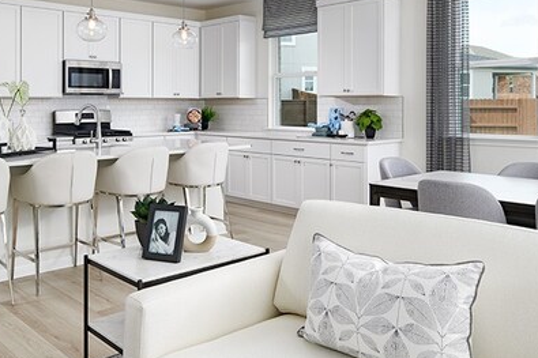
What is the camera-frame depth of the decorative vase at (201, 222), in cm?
223.6
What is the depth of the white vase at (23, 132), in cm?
409.0
